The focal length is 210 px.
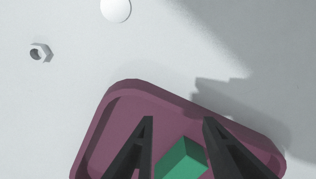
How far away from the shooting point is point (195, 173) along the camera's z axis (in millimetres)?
206

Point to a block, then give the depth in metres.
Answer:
(182, 161), 0.199 metres

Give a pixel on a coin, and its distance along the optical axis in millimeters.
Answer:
(115, 10), 172 millimeters

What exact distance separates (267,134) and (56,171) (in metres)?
0.252

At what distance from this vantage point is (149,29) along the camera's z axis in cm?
18.1

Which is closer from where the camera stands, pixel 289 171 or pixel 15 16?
pixel 15 16

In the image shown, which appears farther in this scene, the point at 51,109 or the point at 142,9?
the point at 51,109

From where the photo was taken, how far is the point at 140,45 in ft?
0.612

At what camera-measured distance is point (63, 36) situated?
184 mm

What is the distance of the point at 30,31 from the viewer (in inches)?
7.16

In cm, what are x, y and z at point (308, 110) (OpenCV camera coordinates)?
(15.6, 2.1, 21.4)

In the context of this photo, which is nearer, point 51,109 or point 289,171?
point 51,109

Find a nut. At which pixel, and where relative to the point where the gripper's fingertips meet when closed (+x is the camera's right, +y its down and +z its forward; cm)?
(34, 56), offset (-12.2, -4.7, 8.5)

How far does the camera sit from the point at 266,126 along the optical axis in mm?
223

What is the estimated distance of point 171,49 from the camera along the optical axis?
18.8cm

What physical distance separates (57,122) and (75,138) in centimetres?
2.6

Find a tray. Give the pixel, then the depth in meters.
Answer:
[164,131], 0.223 meters

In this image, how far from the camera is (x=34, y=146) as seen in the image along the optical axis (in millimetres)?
237

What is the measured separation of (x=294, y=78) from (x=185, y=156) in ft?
0.423

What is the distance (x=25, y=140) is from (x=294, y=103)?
294mm

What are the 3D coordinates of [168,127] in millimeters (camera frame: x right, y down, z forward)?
(11, 40, 221)
